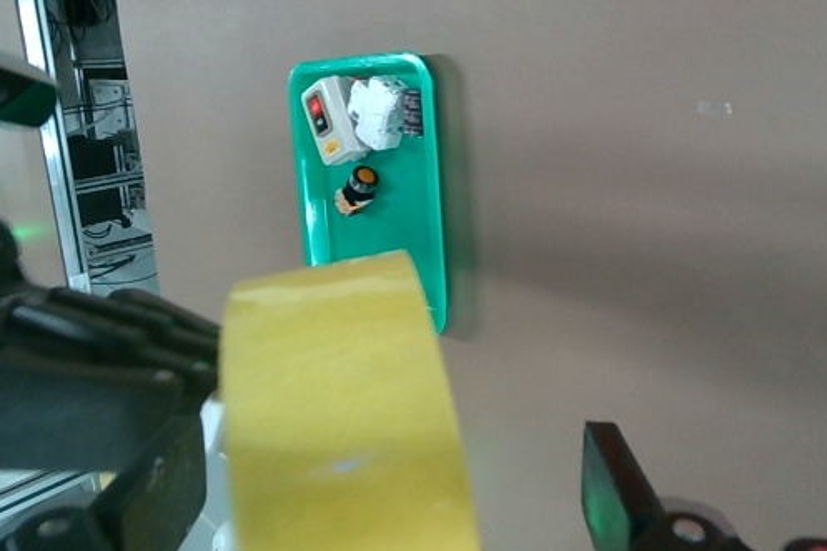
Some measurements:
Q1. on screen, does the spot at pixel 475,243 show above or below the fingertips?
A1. above

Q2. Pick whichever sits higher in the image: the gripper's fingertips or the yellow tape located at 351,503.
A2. the gripper's fingertips

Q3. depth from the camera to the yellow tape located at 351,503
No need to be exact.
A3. 13 cm

